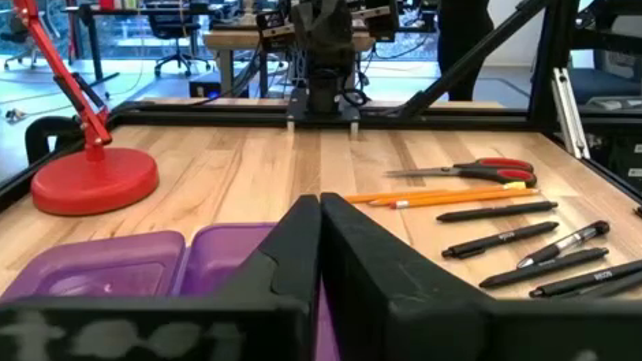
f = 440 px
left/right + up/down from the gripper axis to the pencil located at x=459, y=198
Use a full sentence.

The alignment correction needed for the pencil located at x=459, y=198 in the end effector's frame is 7.7in to the right and 7.3in down.

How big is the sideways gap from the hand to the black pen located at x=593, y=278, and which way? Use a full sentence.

Seen from the wrist camera, the black pen located at x=593, y=278 is offset from the fingertips by 10.0in to the right.

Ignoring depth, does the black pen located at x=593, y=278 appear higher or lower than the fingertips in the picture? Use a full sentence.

The black pen located at x=593, y=278 is lower in the picture.

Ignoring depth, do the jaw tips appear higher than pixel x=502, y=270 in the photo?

Yes.

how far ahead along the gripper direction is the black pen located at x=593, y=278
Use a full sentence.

Counting only the direction the gripper points, the black pen located at x=593, y=278 is ahead of the jaw tips by 8.4in.

